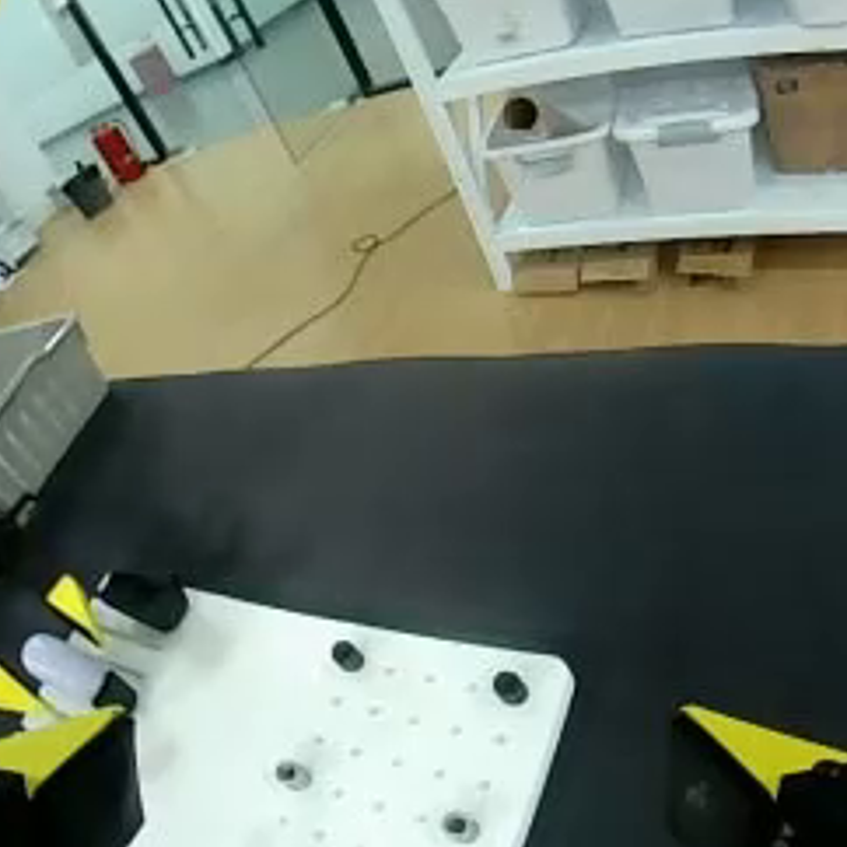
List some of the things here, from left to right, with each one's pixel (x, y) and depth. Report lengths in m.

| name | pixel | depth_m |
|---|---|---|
| white storage bin | [568, 176] | 1.538 |
| white storage bin | [687, 134] | 1.339 |

